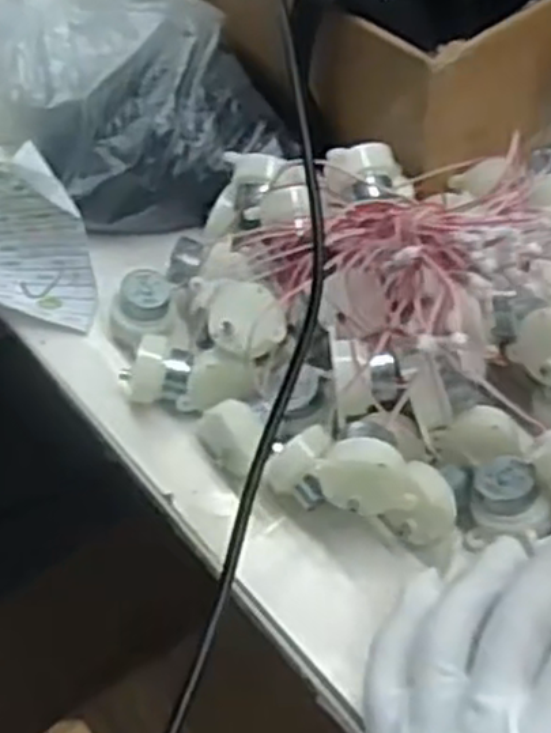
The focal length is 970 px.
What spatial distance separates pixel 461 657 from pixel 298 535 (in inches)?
3.88

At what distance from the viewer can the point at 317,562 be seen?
40.1 cm

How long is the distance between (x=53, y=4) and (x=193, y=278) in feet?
0.599

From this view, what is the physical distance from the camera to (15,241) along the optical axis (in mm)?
515

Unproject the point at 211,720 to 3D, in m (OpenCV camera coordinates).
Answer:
(-0.038, 0.210, 0.584)

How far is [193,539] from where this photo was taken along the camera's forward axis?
1.367ft

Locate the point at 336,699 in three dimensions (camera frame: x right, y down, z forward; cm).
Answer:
(2.3, 12.5, 37.1)

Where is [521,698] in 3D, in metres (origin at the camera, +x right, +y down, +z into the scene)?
(0.075, 0.101, 0.304)

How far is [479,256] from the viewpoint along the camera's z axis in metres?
0.325

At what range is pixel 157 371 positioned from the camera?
0.437 m

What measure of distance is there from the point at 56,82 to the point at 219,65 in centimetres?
9.6

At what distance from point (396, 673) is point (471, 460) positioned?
9.8cm

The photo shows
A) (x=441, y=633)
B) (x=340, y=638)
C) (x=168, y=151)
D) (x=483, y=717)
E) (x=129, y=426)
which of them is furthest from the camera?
(x=168, y=151)

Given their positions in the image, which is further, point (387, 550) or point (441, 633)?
point (387, 550)

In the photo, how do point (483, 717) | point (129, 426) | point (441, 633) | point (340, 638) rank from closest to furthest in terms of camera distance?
point (483, 717), point (441, 633), point (340, 638), point (129, 426)

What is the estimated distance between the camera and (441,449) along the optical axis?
406mm

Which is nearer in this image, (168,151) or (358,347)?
(358,347)

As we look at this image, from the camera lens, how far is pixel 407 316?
42.1cm

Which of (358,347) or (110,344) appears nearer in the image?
(358,347)

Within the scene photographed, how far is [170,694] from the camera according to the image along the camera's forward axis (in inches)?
23.26

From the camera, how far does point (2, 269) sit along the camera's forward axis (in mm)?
510

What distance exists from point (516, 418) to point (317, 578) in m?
0.110

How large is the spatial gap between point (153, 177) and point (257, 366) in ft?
0.424
